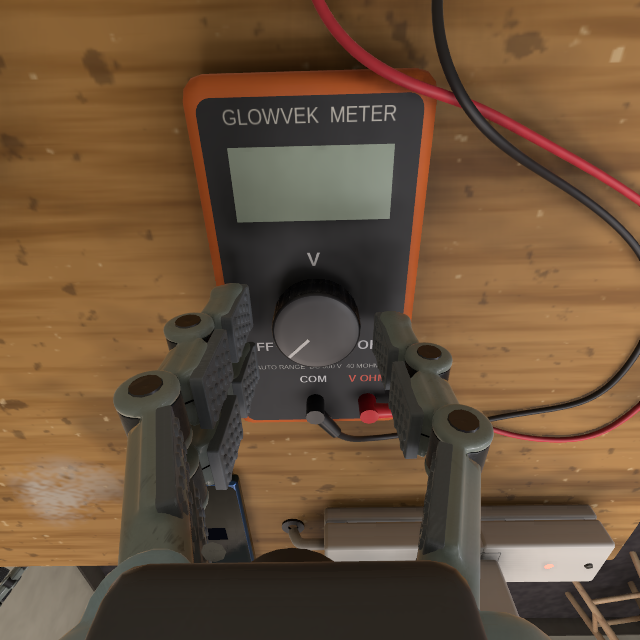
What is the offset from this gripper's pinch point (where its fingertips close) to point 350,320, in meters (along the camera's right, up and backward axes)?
(0.015, 0.009, -0.004)

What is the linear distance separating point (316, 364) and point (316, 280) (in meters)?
0.036

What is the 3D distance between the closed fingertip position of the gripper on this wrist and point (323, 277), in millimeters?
29

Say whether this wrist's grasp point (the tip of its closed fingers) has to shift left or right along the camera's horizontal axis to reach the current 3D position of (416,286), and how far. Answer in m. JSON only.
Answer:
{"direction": "right", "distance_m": 0.051}

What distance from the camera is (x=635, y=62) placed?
143 mm

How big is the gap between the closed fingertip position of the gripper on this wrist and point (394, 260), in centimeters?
4.7

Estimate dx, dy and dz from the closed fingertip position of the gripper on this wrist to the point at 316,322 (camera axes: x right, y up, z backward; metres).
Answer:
(0.001, 0.008, -0.005)

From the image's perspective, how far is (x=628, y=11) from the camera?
0.135m

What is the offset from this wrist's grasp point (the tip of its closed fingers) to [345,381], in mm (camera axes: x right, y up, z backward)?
(15, -21, -39)

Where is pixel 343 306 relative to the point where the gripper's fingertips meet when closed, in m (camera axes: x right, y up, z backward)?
(0.012, 0.014, -0.001)

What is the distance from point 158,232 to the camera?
0.582 feet

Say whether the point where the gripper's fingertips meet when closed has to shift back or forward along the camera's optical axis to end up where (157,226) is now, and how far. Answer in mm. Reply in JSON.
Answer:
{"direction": "forward", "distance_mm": 30}

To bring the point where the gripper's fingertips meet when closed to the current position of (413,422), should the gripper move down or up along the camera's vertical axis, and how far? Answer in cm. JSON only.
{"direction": "down", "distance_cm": 1.9}

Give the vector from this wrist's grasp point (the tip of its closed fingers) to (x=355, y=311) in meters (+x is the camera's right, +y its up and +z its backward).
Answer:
(0.017, 0.012, -0.004)

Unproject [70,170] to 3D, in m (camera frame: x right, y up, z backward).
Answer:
(-0.108, 0.065, -0.163)

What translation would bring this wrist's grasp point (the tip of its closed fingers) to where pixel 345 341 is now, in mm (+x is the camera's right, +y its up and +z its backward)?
(13, 0, -10)

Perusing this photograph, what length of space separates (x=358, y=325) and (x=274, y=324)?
0.034 m

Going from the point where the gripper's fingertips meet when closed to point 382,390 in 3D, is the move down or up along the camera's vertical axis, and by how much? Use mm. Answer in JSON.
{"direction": "down", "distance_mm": 26}

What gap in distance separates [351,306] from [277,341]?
1.33 inches

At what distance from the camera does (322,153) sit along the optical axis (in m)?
0.131
